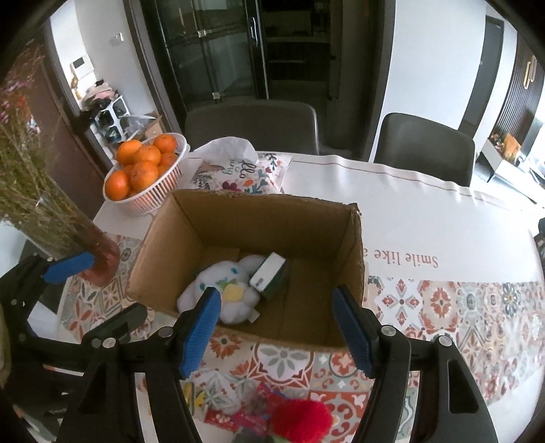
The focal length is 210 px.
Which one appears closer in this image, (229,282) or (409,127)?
(229,282)

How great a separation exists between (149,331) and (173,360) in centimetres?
32.5

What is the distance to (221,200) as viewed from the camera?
24.3 centimetres

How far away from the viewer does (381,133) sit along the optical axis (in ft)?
1.49

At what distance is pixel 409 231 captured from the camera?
0.36 meters

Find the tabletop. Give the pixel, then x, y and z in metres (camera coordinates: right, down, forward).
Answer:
(426, 211), at (0.336, -0.052, 0.379)

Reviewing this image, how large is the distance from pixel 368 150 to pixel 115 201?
1436 millimetres

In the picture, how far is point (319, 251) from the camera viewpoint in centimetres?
29.7

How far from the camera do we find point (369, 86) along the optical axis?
102.7 cm

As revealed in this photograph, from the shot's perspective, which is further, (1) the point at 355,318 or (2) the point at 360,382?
(2) the point at 360,382

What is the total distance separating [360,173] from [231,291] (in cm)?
38.1

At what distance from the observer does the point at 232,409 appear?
0.23 meters

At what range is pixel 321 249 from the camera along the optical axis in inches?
11.56

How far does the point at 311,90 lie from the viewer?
1.26 metres

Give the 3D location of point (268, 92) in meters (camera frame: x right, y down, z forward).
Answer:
(-0.046, -0.937, 1.155)

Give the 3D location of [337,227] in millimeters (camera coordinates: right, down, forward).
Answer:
(72, -8, 240)

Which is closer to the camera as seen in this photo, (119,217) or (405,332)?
(405,332)

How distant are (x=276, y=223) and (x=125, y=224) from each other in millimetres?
410
